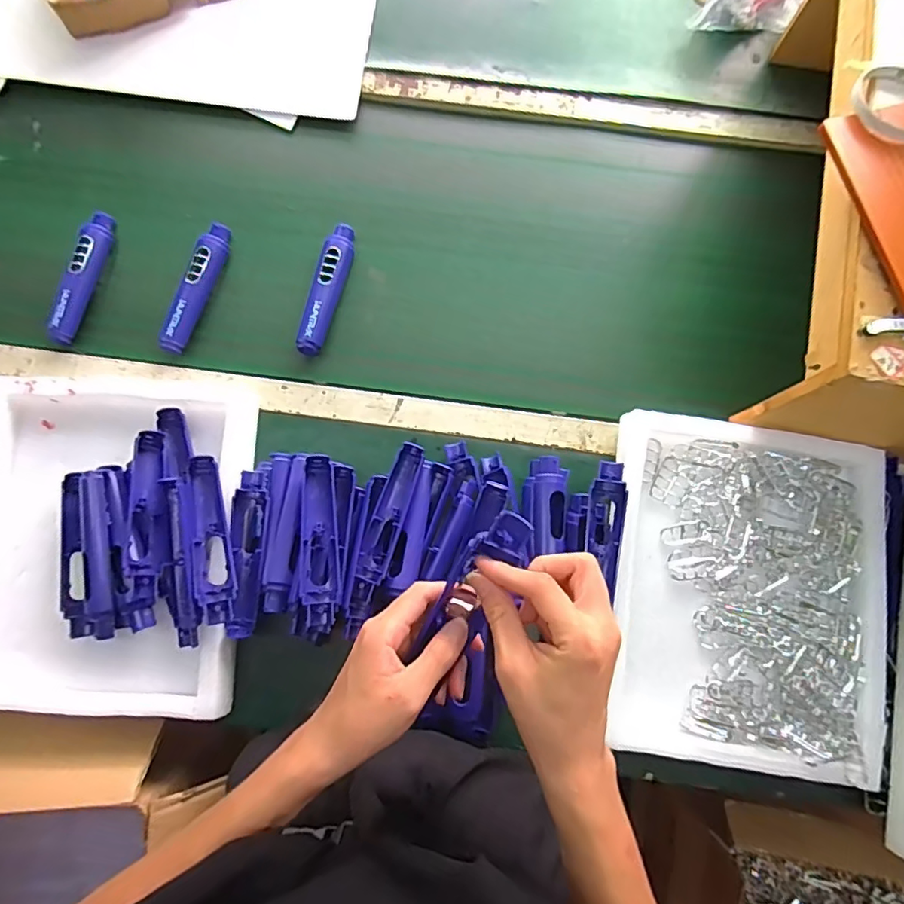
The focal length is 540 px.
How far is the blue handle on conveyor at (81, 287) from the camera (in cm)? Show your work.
Edges: (105, 213), (56, 345)
True size ≈ 17.1 cm
Apparent size = √((105 - 56)² + (345 - 213)²) = 141 px
Distance from the camera = focal length × true size / apparent size = 540 × 17.1 / 141 = 65.5 cm
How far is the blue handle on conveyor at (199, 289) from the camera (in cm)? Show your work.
Edges: (223, 224), (169, 353)
True size ≈ 17.1 cm
Apparent size = √((223 - 169)² + (353 - 224)²) = 140 px
Distance from the camera = focal length × true size / apparent size = 540 × 17.1 / 140 = 66.0 cm
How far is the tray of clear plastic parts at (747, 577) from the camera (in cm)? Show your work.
Edges: (747, 425), (747, 771)
True size ≈ 36.9 cm
Apparent size = 771 - 425 = 346 px
Distance from the camera = focal length × true size / apparent size = 540 × 36.9 / 346 = 57.6 cm
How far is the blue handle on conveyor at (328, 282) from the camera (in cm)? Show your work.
Edges: (346, 224), (306, 356)
True size ≈ 17.0 cm
Apparent size = √((346 - 306)² + (356 - 224)²) = 138 px
Distance from the camera = focal length × true size / apparent size = 540 × 17.0 / 138 = 66.5 cm
